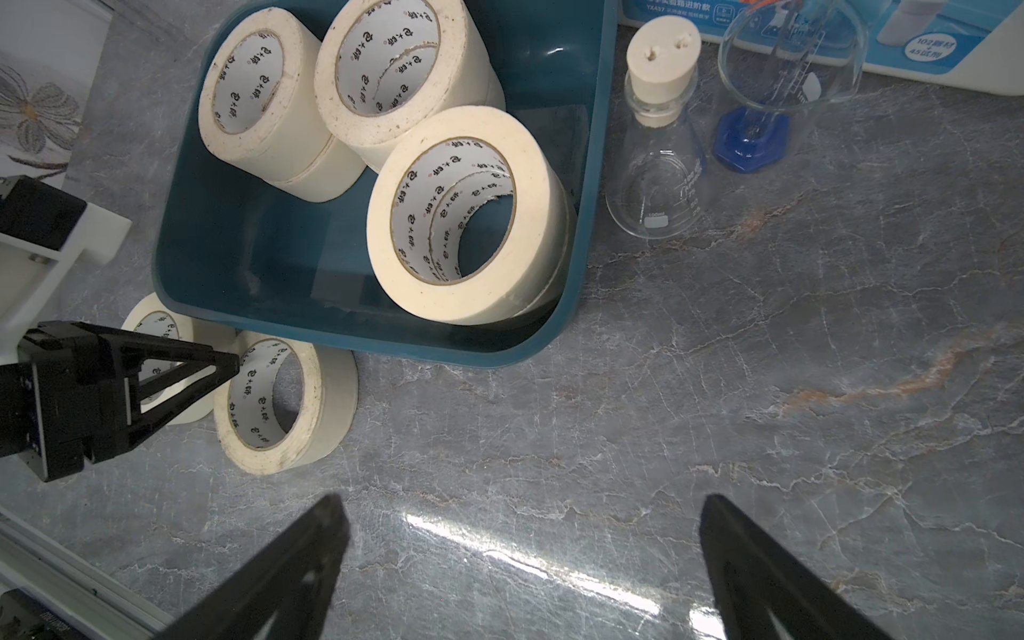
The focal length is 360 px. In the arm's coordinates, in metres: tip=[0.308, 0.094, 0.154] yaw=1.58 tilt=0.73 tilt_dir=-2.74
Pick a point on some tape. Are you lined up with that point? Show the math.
Tape: at (151, 318)
Spot straight below the gripper: (595, 443)
Offset right in the picture ≈ -0.418 m
Offset up in the picture ≈ 0.092 m
Picture right, in the arm's axes = (cos(yaw), sin(yaw)) = (cos(1.58), sin(1.58)) = (-0.009, 1.000)
Picture up, in the arm's axes = (-sin(yaw), cos(yaw)) = (-1.000, -0.009)
Move = offset right * picture right + offset up * picture up = -0.418 * (-0.009, 1.000) + 0.092 * (-1.000, -0.009) = (-0.088, -0.419) m
Goal = tip + move = (0.308, 0.094) + (-0.088, -0.419) = (0.220, -0.325) m
Distance to move = sqrt((-0.088)^2 + (-0.419)^2) = 0.428 m
Lined up (within 0.02 m)? 0.428 >= 0.02, so no
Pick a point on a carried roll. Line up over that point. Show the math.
Carried roll: at (467, 158)
Spot straight below the gripper: (595, 443)
Offset right in the picture ≈ -0.065 m
Offset up in the picture ≈ 0.163 m
Picture right, in the arm's axes = (cos(yaw), sin(yaw)) = (cos(1.58), sin(1.58)) = (-0.009, 1.000)
Picture up, in the arm's axes = (-sin(yaw), cos(yaw)) = (-1.000, -0.009)
Move = offset right * picture right + offset up * picture up = -0.065 * (-0.009, 1.000) + 0.163 * (-1.000, -0.009) = (-0.162, -0.066) m
Goal = tip + move = (0.308, 0.094) + (-0.162, -0.066) = (0.146, 0.028) m
Distance to move = sqrt((-0.162)^2 + (-0.066)^2) = 0.175 m
Already lined up (within 0.02 m)? 0.175 >= 0.02, so no
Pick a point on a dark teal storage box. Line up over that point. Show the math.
Dark teal storage box: at (261, 263)
Spot straight below the gripper: (595, 443)
Offset right in the picture ≈ -0.317 m
Offset up in the picture ≈ 0.143 m
Picture right, in the arm's axes = (cos(yaw), sin(yaw)) = (cos(1.58), sin(1.58)) = (-0.009, 1.000)
Picture up, in the arm's axes = (-sin(yaw), cos(yaw)) = (-1.000, -0.009)
Move = offset right * picture right + offset up * picture up = -0.317 * (-0.009, 1.000) + 0.143 * (-1.000, -0.009) = (-0.140, -0.318) m
Goal = tip + move = (0.308, 0.094) + (-0.140, -0.318) = (0.168, -0.224) m
Distance to move = sqrt((-0.140)^2 + (-0.318)^2) = 0.347 m
Already lined up (within 0.02 m)? 0.347 >= 0.02, so no
